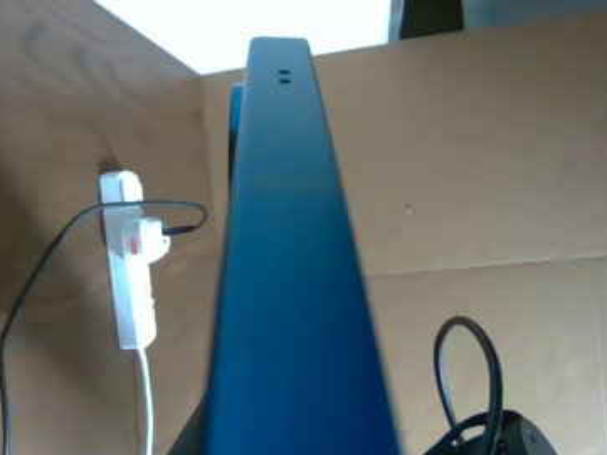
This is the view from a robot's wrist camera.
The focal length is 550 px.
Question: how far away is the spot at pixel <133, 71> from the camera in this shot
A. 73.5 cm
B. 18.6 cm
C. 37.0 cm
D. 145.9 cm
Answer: A

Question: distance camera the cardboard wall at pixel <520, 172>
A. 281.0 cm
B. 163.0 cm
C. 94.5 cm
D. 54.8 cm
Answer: C

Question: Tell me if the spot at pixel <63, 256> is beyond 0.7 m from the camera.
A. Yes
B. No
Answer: B

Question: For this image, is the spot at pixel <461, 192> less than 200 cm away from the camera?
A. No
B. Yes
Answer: B

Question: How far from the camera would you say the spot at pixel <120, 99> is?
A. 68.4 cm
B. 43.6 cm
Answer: A

